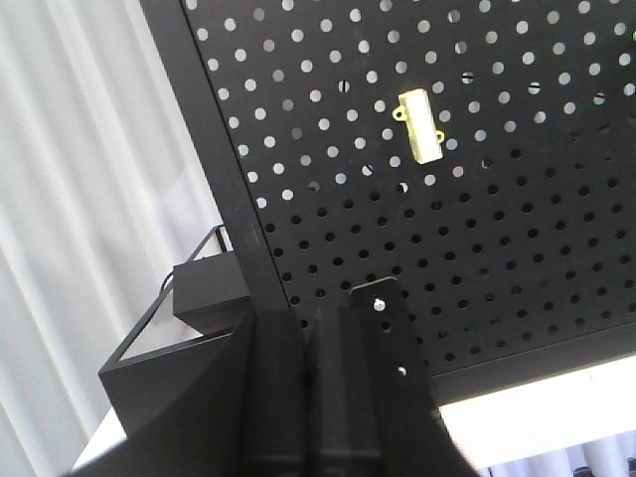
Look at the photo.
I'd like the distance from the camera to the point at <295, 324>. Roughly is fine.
approximately 105 millimetres
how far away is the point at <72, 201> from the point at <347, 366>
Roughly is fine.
approximately 1022 millimetres
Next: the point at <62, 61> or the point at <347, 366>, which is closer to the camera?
the point at <347, 366>
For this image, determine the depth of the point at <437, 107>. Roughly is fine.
approximately 265 millimetres
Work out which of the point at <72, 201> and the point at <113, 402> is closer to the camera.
the point at <113, 402>
